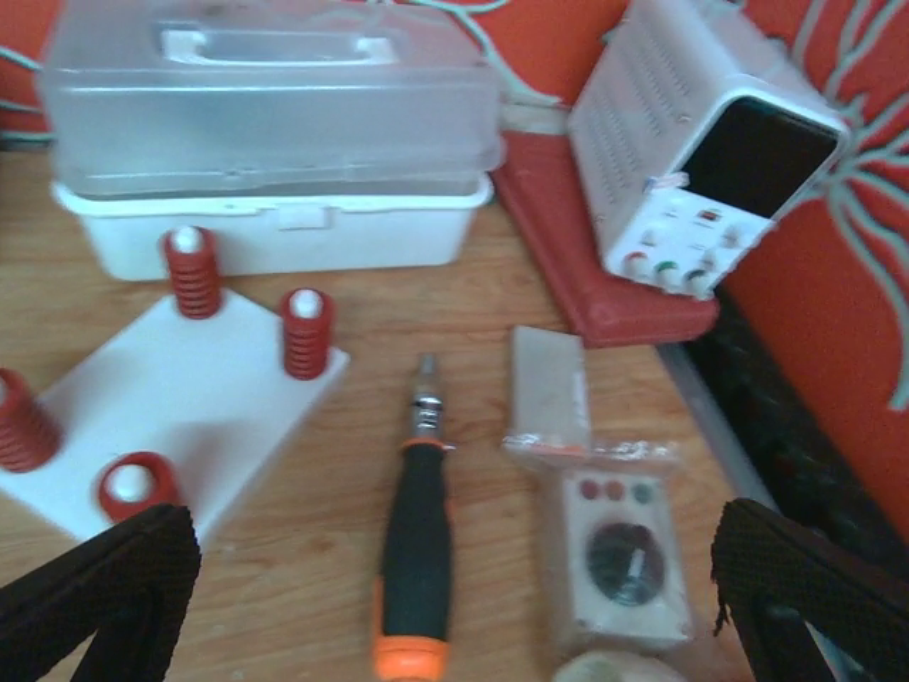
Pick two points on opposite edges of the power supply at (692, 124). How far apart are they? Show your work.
Physical size ≈ 17.3 cm
Edges: (595, 230), (772, 40)
Size in the image = √((772 − 595)² + (230 − 40)²) = 260 px
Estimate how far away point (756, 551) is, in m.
0.082
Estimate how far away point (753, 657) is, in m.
0.083
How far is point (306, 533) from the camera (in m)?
0.290
